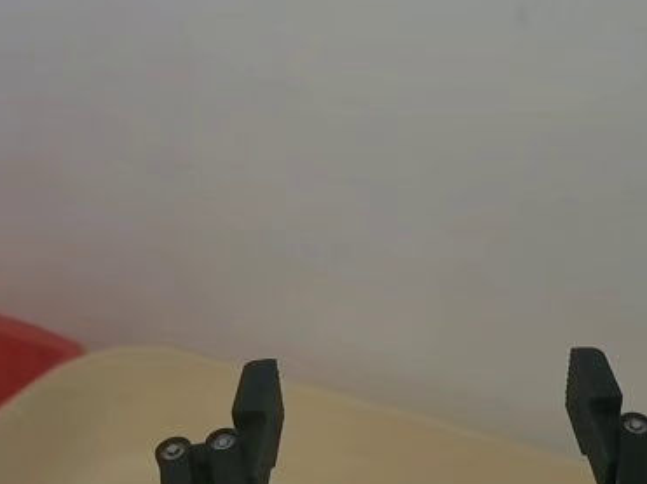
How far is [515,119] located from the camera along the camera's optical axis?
0.327 meters

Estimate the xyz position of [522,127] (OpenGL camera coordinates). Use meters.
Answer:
(0.098, 0.056, -0.328)

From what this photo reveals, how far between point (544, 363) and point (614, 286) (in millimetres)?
66

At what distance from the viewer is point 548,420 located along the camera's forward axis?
0.399m

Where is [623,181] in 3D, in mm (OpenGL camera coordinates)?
(145, 29, -318)

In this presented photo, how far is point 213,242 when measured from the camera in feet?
1.431

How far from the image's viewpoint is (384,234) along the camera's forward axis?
0.391 meters

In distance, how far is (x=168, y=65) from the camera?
396mm

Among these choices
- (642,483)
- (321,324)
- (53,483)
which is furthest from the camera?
(321,324)

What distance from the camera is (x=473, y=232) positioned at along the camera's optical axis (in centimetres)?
36.8

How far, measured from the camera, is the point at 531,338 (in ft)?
1.254

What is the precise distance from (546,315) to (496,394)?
6.3 cm

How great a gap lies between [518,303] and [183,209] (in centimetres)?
21.0

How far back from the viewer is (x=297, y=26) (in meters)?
0.354

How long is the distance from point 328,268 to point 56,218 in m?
0.187

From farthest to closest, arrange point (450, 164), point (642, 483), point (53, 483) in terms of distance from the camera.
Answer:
1. point (53, 483)
2. point (450, 164)
3. point (642, 483)

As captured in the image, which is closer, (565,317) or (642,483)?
(642,483)

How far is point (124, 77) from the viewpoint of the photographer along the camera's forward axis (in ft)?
1.345

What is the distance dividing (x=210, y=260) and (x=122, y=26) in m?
0.146

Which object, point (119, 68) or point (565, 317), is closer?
point (565, 317)

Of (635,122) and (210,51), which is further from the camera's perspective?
(210,51)

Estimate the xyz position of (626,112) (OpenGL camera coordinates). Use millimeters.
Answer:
(139, 60, -300)

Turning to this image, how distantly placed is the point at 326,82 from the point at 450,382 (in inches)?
7.61
